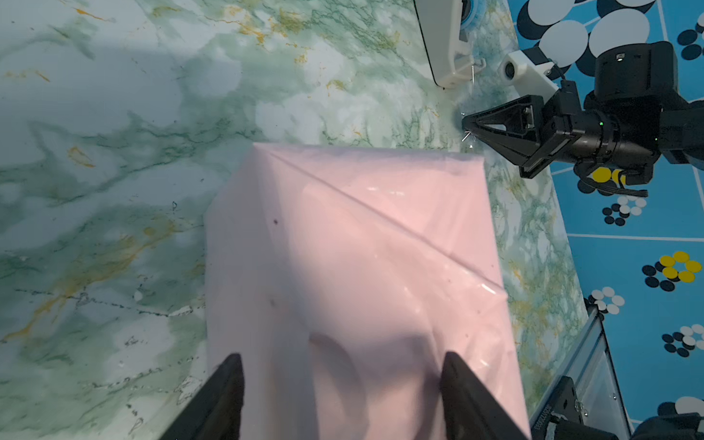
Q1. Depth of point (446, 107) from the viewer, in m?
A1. 0.377 m from the camera.

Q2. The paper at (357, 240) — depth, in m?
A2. 0.085 m from the camera.

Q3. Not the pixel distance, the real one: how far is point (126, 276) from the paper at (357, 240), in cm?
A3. I get 13.5 cm.

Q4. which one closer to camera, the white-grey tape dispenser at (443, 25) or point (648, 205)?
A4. The closer one is the white-grey tape dispenser at (443, 25).

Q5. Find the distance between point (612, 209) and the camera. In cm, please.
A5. The depth is 58.8 cm.

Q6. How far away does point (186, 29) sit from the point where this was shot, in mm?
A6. Estimated at 185 mm.

